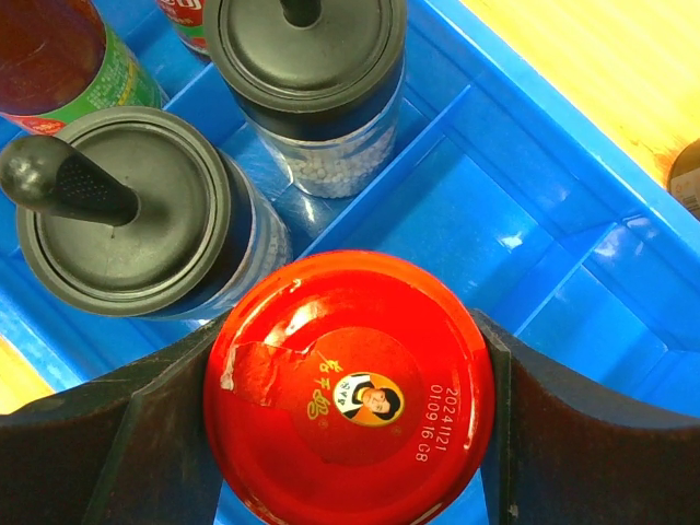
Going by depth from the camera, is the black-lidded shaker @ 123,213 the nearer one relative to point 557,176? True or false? true
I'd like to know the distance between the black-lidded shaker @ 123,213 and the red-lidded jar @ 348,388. about 76 millimetres
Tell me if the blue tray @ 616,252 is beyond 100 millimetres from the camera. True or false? true
